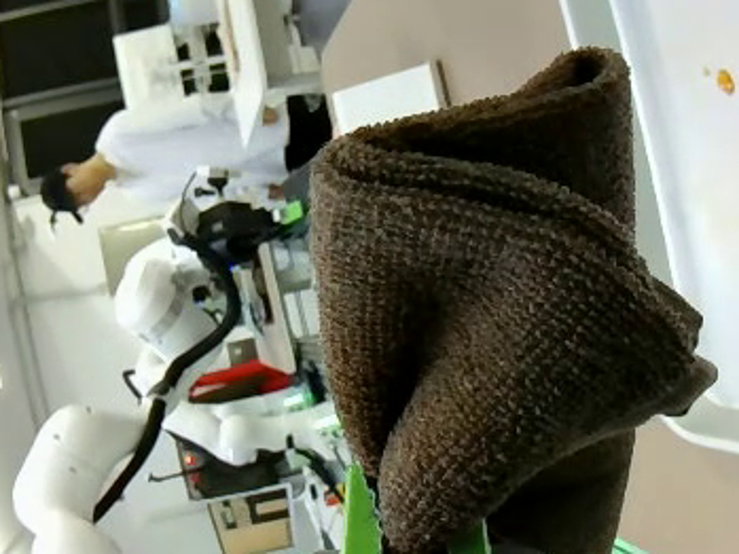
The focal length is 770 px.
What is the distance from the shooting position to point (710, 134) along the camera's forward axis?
372 mm

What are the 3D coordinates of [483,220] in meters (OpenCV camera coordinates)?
(0.016, -0.008, 0.110)

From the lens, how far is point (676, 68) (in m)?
0.386

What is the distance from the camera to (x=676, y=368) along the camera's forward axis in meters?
0.108

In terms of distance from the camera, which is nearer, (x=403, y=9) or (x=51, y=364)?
(x=403, y=9)

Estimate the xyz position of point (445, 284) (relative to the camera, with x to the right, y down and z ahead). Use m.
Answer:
(0.011, 0.001, 0.116)

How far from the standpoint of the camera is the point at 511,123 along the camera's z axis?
4.52 inches

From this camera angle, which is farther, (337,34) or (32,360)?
(32,360)

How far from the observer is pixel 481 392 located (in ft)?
0.371

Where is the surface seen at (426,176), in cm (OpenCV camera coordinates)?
(0.8, -1.5, 11.1)

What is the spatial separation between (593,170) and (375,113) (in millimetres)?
649

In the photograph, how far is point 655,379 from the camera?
108 mm

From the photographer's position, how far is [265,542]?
321.4 centimetres

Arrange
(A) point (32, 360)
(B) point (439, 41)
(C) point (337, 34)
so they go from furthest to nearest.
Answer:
(A) point (32, 360)
(C) point (337, 34)
(B) point (439, 41)

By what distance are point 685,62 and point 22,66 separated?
20.409ft

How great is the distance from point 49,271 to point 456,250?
624.8 cm

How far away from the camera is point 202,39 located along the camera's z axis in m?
5.171

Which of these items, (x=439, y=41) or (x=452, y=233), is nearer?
(x=452, y=233)

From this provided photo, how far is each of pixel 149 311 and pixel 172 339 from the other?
0.053 metres

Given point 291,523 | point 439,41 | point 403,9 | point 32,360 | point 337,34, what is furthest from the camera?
point 32,360

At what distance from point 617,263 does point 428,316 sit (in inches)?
1.18

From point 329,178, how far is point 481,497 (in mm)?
54

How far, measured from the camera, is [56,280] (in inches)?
229.24
